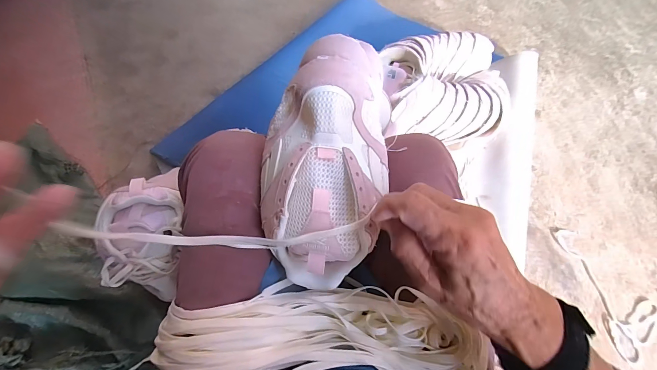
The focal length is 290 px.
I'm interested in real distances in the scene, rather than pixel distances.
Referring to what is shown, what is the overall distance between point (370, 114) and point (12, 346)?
2.157ft

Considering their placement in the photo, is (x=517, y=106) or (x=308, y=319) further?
(x=517, y=106)

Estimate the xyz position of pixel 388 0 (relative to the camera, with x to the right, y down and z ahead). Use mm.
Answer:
(205, -626, 992)

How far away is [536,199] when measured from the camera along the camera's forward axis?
2.747 feet

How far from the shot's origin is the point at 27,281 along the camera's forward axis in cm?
47.8

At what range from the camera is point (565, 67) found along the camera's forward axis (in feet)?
3.39

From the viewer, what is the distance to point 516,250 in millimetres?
743

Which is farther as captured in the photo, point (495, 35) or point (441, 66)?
point (495, 35)

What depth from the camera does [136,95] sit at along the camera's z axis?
806mm

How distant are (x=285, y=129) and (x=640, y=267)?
1.08 m

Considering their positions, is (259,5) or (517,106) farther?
(259,5)

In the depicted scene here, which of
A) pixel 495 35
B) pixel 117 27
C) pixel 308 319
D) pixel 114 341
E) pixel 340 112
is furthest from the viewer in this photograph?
pixel 495 35

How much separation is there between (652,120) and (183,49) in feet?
5.08

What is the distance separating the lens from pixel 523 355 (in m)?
0.19

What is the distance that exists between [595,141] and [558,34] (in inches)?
17.36

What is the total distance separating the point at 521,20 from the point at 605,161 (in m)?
0.57

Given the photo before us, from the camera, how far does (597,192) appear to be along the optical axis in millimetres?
867

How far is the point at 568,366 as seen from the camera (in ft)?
0.61

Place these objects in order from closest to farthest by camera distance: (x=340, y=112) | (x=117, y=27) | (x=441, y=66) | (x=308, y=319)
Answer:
(x=340, y=112)
(x=308, y=319)
(x=441, y=66)
(x=117, y=27)

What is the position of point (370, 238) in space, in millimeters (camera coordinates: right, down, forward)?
(38, 48, 262)

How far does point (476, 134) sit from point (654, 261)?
2.097ft

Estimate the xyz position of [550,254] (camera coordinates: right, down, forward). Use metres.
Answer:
(0.596, 0.186, 0.787)

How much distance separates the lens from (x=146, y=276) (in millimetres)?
428
